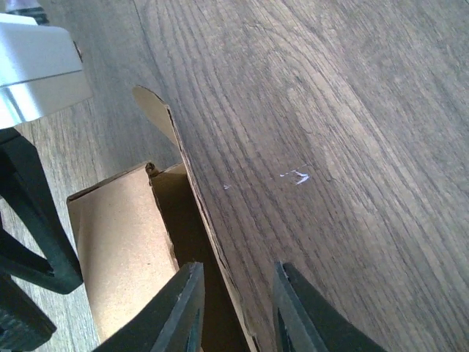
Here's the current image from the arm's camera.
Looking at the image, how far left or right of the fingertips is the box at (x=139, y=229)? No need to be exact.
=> 5 cm to the left
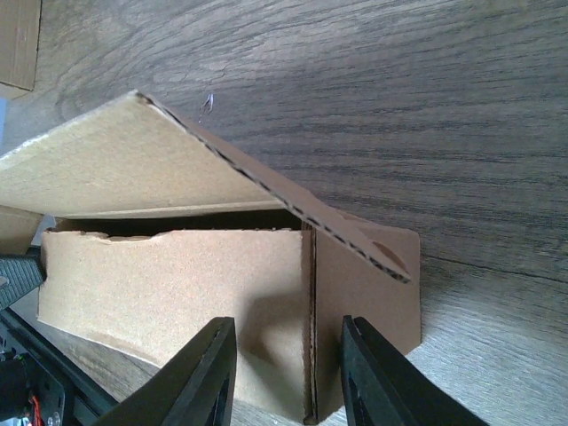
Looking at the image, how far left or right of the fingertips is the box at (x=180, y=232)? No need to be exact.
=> 4 cm to the left
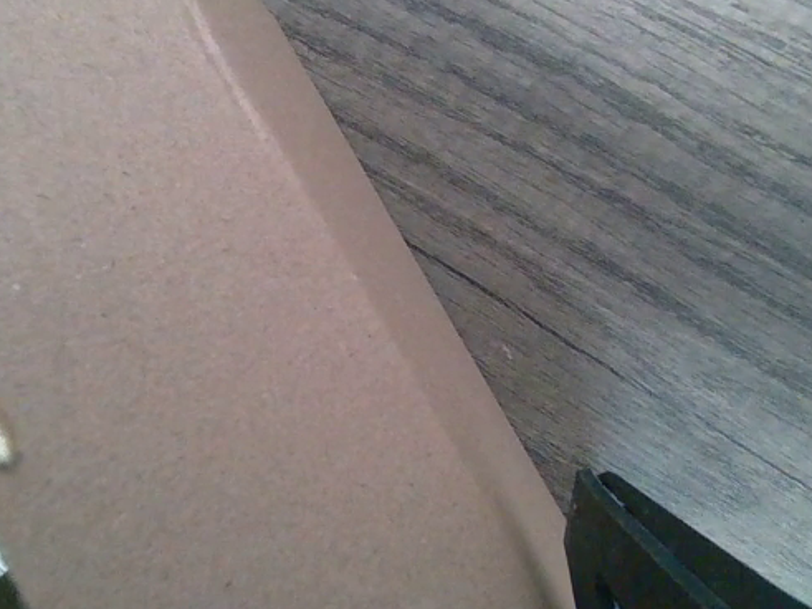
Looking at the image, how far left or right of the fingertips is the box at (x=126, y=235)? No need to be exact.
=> 3 cm to the left
